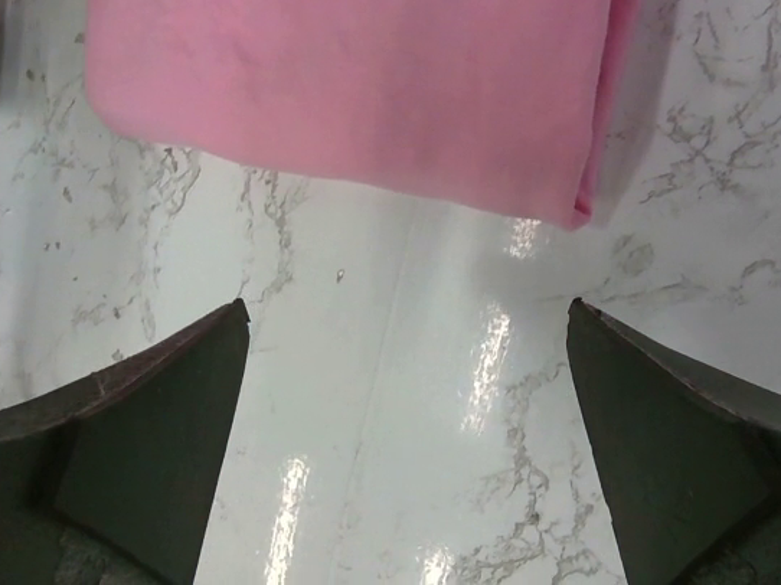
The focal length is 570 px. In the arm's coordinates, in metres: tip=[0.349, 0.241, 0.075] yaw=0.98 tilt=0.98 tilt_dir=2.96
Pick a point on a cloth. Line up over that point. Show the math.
Cloth: at (414, 43)
Spot straight below the gripper: (493, 298)
Offset right in the image ≈ -0.010 m
Offset up in the image ≈ 0.081 m
Image right, in the arm's axes = (cos(yaw), sin(yaw)) = (cos(0.98), sin(0.98)) = (0.557, 0.830)
Image up, in the arm's axes = (-sin(yaw), cos(yaw)) = (-0.830, 0.557)
Move = offset right * image right + offset up * image up = -0.010 * (0.557, 0.830) + 0.081 * (-0.830, 0.557) = (-0.073, 0.037) m
New position = tip + move = (0.349, 0.241) + (-0.073, 0.037) = (0.276, 0.278) m
Distance to move = sqrt((-0.073)^2 + 0.037^2) = 0.082 m
Lined up before the move (within 0.02 m)? 0.082 >= 0.02, so no
